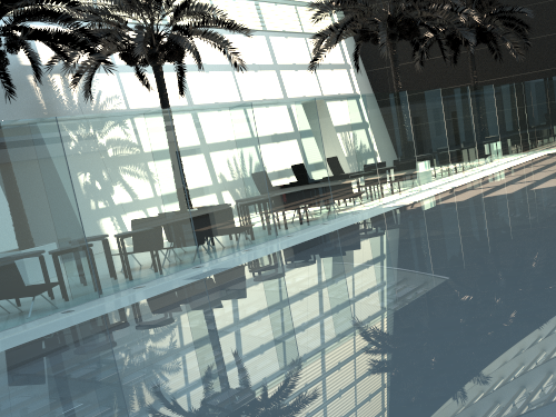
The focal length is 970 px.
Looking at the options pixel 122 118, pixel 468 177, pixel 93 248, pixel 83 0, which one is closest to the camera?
pixel 93 248

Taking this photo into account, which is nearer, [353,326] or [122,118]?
[353,326]

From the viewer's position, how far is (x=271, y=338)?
9456mm

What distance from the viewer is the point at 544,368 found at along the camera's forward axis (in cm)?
651

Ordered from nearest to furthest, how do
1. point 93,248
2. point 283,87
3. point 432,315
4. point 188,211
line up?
point 432,315, point 93,248, point 188,211, point 283,87

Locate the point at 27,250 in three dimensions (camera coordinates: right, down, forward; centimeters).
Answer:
(-341, 61, 1382)

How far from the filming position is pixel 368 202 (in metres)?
24.1

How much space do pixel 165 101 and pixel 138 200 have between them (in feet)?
29.9

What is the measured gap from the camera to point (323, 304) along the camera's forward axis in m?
11.0

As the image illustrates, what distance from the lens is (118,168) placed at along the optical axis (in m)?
15.8

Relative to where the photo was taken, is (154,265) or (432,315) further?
(154,265)

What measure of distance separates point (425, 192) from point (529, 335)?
18760mm

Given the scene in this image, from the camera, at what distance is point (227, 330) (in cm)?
1036

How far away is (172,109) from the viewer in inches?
685

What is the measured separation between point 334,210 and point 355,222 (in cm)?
152

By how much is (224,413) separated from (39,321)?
7.15 meters

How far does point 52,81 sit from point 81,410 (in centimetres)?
1859

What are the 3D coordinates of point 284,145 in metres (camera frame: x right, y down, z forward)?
(0.15, -1.25, 20.71)

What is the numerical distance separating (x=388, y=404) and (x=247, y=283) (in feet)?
25.7

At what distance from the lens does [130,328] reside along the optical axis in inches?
461

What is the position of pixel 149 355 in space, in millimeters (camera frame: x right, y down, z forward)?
(-1285, 1454, 9747)

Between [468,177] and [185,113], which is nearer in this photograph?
[185,113]

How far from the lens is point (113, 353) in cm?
1024
